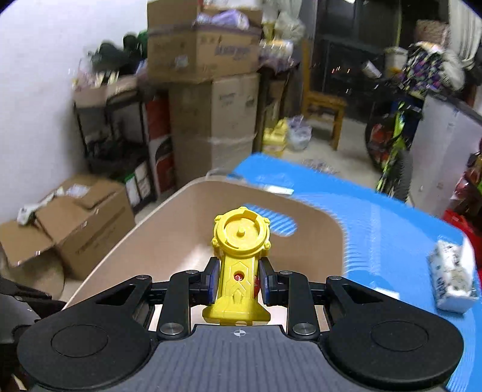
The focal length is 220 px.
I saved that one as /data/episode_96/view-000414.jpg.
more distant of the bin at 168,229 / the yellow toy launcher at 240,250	The bin.
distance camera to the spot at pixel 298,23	118.9 cm.
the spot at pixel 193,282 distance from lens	9.6 cm.
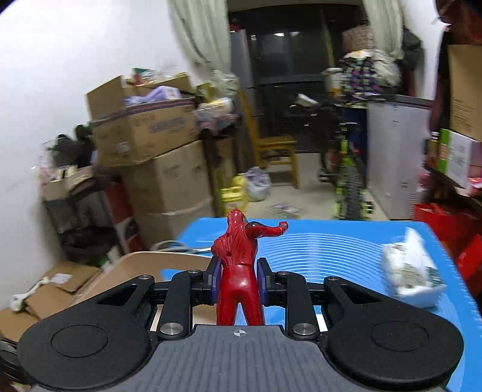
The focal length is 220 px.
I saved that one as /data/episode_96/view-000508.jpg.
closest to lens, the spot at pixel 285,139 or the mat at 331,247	The mat at 331,247.
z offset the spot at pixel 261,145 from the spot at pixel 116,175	86.7 cm.
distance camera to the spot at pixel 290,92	264.6 cm.
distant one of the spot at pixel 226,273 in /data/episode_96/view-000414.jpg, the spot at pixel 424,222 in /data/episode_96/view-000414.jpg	The spot at pixel 424,222 in /data/episode_96/view-000414.jpg.
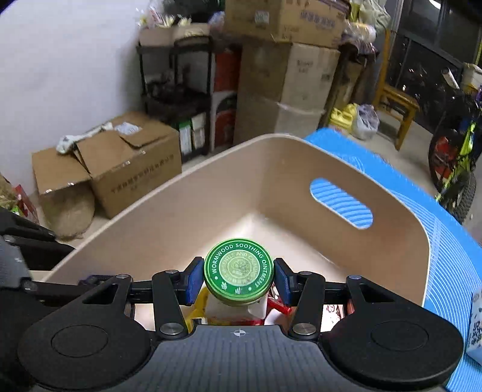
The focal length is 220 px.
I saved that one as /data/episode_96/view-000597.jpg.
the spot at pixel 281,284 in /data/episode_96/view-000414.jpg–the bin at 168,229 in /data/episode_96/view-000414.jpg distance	19.3 cm.
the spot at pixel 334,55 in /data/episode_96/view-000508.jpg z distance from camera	224.6 cm.
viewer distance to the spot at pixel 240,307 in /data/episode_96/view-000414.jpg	11.0 cm.
